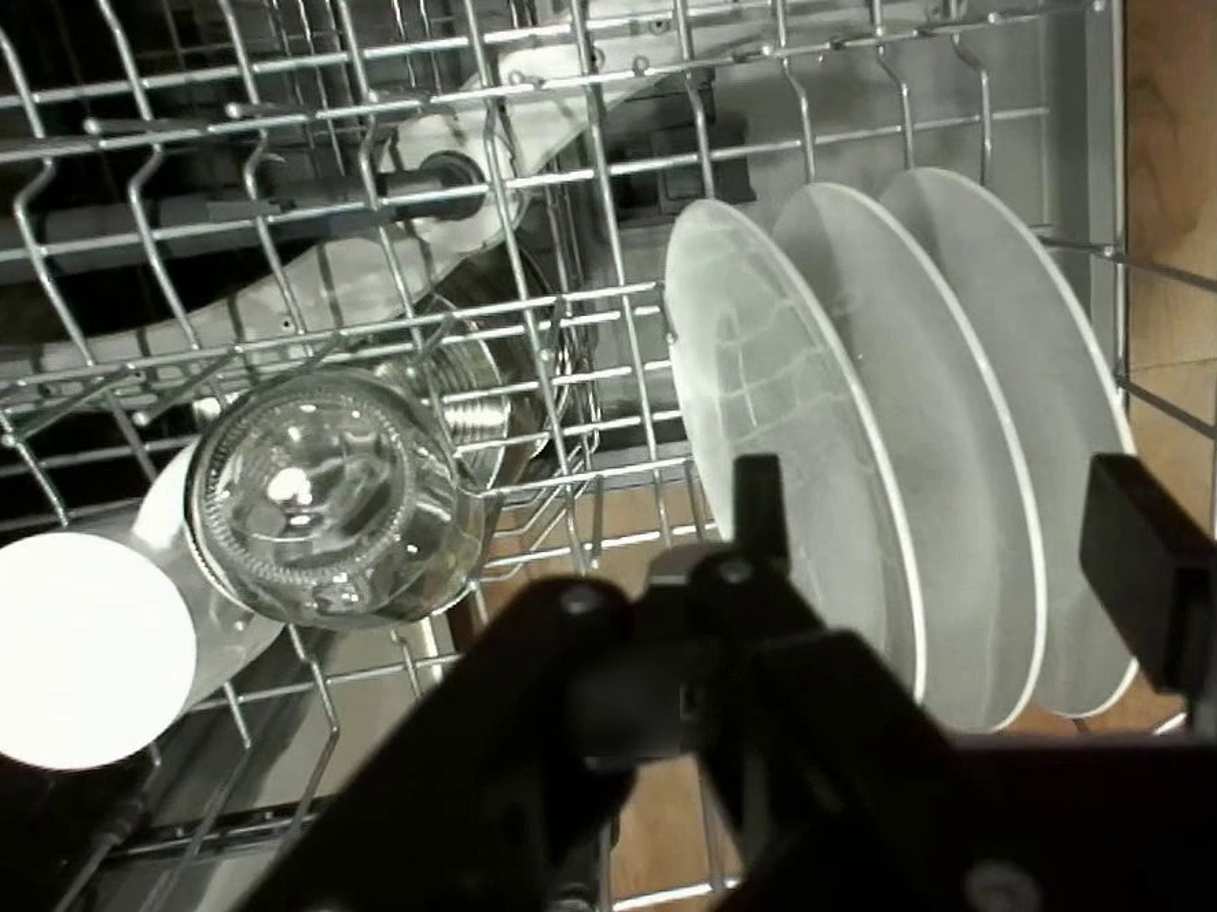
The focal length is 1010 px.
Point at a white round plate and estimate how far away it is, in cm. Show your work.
Location: (878, 285)
Endpoints: (848, 188), (1017, 714)
Size in pixels = sqrt((1017 - 848)^2 + (714 - 188)^2) = 552 px
True size ≈ 16.8 cm
Depth = focal length * true size / size in pixels = 1010 * 16.8 / 552 = 30.7 cm
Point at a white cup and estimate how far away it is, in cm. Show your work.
Location: (96, 635)
Endpoints: (46, 533), (156, 736)
Size in pixels = sqrt((156 - 46)^2 + (736 - 533)^2) = 231 px
True size ≈ 7.8 cm
Depth = focal length * true size / size in pixels = 1010 * 7.8 / 231 = 34.1 cm
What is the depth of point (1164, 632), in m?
0.136
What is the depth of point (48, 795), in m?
0.455
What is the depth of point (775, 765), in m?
0.099
